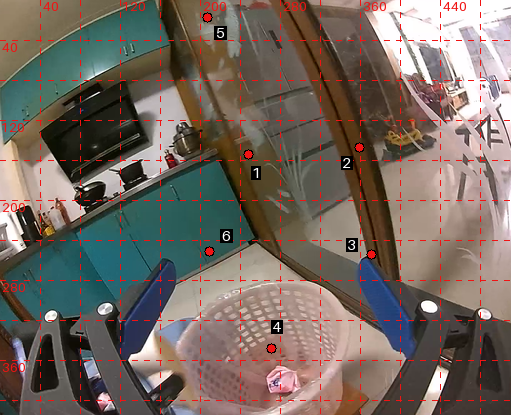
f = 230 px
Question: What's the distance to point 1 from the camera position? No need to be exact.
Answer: 110 centimetres

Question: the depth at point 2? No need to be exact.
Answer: 41 centimetres

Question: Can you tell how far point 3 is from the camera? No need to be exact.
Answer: 53 centimetres

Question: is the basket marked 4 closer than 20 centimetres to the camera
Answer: no

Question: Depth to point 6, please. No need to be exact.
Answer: 169 centimetres

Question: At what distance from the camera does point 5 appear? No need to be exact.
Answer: 72 centimetres

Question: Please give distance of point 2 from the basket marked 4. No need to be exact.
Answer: 47 centimetres

